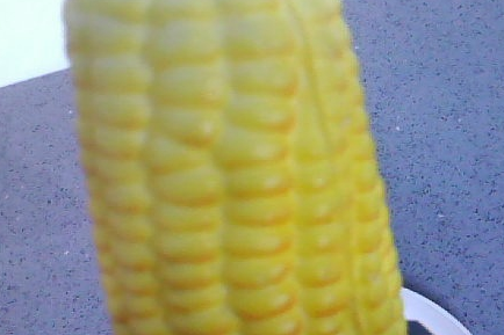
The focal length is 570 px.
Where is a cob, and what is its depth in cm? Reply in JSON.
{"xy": [245, 246], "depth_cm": 7.8}
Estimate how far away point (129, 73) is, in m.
0.07
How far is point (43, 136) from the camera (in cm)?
50.3
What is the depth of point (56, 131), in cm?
50.3
